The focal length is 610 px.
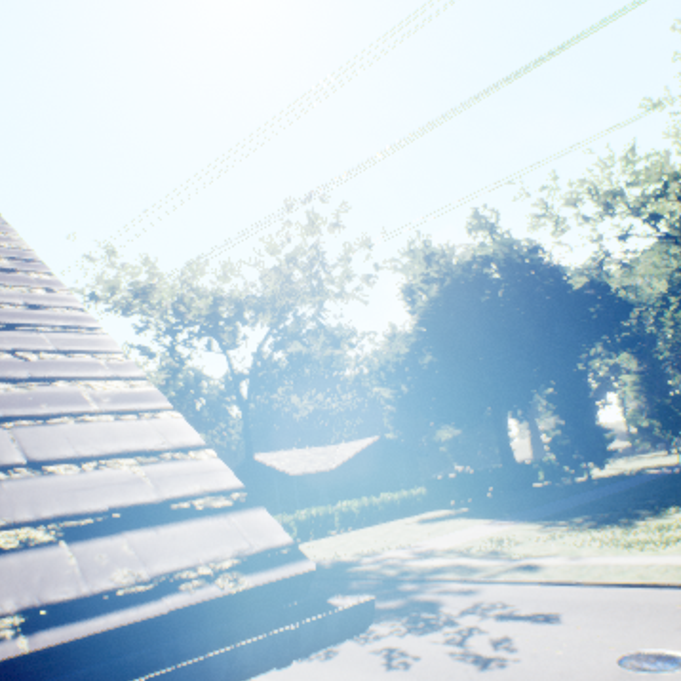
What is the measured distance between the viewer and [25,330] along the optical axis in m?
3.35

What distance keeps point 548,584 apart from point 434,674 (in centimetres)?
714

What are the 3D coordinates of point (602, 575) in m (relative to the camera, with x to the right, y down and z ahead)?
(7.03, 6.36, 16.97)

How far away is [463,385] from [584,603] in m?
38.0

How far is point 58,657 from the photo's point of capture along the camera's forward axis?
161 centimetres

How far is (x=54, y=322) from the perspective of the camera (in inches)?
141

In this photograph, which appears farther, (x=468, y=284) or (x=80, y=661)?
(x=468, y=284)

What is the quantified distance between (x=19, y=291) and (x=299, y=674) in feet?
37.3

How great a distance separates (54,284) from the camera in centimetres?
420

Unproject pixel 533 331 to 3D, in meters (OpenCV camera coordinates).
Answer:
(16.68, -0.75, 53.97)

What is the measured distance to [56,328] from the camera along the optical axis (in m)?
3.50

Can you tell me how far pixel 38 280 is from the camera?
418 centimetres

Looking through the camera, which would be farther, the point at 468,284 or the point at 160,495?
the point at 468,284

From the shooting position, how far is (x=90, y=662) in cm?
171

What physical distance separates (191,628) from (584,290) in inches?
2312

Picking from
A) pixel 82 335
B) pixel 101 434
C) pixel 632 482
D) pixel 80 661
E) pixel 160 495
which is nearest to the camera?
pixel 80 661

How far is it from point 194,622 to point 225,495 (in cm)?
60

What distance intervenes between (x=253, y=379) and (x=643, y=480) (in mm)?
30729

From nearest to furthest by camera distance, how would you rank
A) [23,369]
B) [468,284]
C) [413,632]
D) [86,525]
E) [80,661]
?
[80,661], [86,525], [23,369], [413,632], [468,284]

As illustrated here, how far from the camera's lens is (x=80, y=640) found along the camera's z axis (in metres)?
1.64

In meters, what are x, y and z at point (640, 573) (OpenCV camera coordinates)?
(7.83, 6.12, 16.53)

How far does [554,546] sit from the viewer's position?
76.6ft

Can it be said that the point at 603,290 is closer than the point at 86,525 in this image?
No
